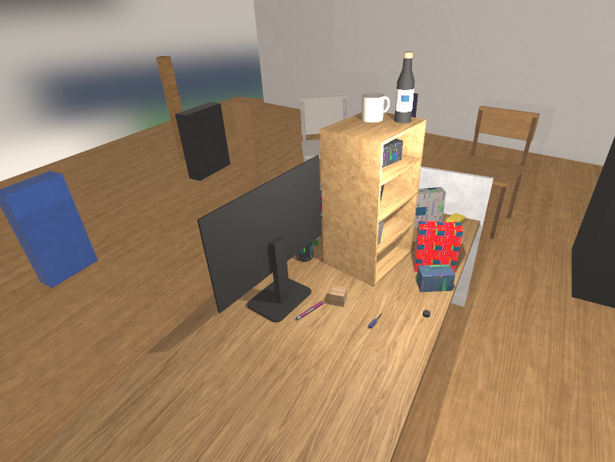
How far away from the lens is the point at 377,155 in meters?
1.262

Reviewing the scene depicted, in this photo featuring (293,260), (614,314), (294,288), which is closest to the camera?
(294,288)

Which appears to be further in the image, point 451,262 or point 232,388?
point 451,262

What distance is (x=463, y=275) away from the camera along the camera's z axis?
7.305 ft

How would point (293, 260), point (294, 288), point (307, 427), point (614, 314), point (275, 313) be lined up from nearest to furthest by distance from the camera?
point (307, 427)
point (275, 313)
point (294, 288)
point (293, 260)
point (614, 314)

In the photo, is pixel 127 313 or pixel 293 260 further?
pixel 127 313

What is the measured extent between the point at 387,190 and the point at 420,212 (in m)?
0.342

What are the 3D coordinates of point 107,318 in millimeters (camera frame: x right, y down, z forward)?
(-1240, 540, 2388)

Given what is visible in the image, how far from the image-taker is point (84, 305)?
98.48 inches

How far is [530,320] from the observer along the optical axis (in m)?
2.211

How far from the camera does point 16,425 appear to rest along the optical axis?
5.926 feet

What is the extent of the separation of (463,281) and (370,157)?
4.274 feet

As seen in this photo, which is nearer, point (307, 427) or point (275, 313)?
point (307, 427)

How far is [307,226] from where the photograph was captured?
4.972ft

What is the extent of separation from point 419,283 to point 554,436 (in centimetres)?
92.0

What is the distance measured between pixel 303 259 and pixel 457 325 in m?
1.098

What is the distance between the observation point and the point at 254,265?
1.318 metres

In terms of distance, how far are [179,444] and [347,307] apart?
0.707 metres

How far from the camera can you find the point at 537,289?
2.433 m

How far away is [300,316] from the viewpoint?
1.408 metres

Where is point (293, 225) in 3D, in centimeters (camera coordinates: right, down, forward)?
(-5.3, -1.9, 143.3)

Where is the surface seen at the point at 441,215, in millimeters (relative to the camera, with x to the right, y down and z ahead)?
(651, -77, 1873)

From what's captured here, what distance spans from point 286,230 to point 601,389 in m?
1.701
